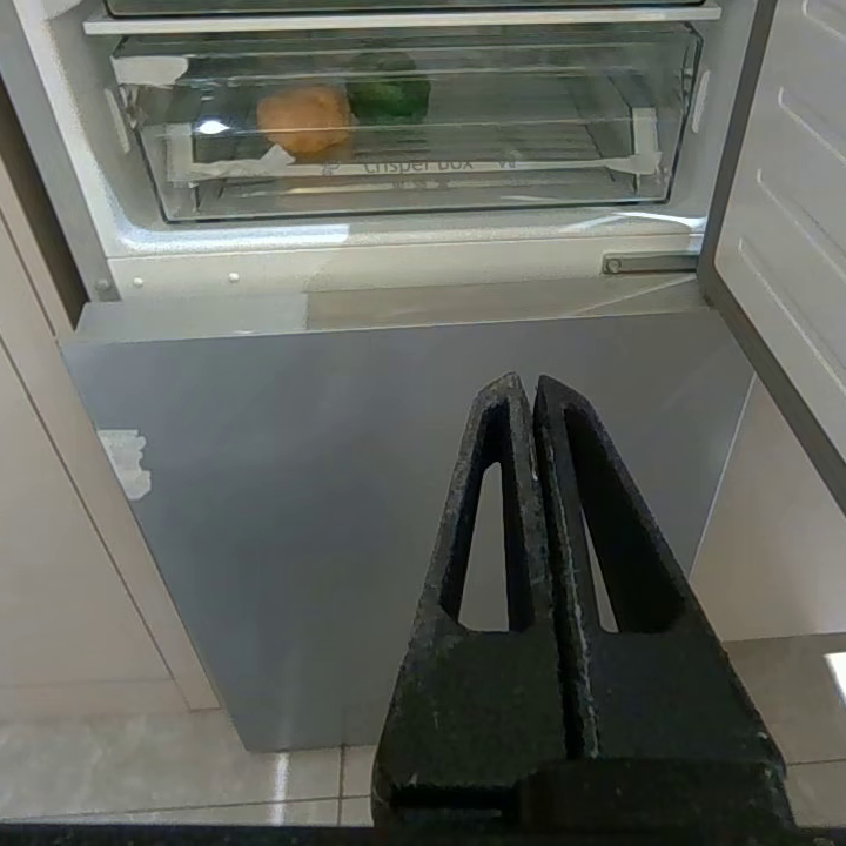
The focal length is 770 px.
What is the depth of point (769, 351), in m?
0.55
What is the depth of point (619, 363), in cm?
69.3
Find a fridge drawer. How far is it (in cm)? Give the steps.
Location: (299, 125)
Endpoints: (133, 130), (688, 114)
Size in the image = sqrt((688 - 133)^2 + (130 - 114)^2) = 555 px
Actual size: about 46.2 cm
Distance = focal length * actual size / size in the image = 770 * 46.2 / 555 = 64.1 cm
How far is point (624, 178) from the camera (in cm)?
69.9
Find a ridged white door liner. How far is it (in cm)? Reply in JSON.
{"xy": [126, 442], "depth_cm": 70.7}
